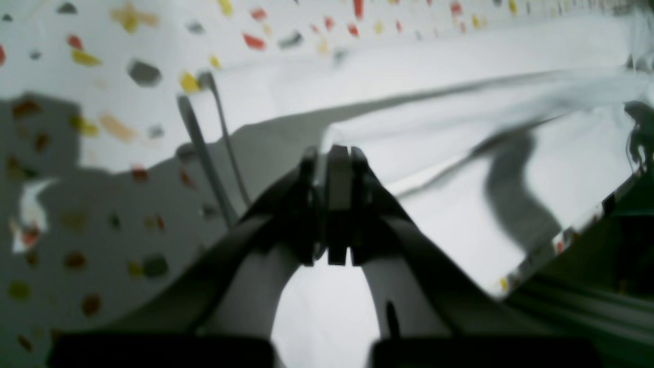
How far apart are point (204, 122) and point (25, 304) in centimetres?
12.9

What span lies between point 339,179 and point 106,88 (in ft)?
0.482

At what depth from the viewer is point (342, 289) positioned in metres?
0.206

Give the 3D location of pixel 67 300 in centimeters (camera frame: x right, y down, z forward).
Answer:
(-13.8, 5.9, 14.2)

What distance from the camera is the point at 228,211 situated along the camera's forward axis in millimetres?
176

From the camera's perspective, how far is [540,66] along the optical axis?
0.298m

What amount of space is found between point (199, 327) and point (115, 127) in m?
0.153

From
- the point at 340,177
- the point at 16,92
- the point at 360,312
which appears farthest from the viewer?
the point at 360,312

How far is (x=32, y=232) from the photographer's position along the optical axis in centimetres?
13.7

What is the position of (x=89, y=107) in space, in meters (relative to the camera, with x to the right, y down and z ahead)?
(-0.131, -0.043, 0.148)

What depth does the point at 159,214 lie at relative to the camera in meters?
0.160

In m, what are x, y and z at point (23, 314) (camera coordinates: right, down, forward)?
(-0.155, 0.064, 0.135)

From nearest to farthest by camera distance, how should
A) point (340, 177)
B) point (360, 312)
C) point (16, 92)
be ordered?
point (340, 177) → point (16, 92) → point (360, 312)

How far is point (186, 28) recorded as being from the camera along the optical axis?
0.167m

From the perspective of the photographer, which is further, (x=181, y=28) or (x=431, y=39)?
(x=431, y=39)

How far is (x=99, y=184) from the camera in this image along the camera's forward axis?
149mm

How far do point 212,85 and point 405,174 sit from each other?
0.150 meters

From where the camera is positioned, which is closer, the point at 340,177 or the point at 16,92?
the point at 340,177

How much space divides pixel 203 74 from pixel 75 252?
121 millimetres

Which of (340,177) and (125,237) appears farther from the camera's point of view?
(125,237)

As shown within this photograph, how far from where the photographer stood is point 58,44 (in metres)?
0.142

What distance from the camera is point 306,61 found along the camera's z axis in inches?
7.76

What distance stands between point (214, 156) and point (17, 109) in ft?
0.310
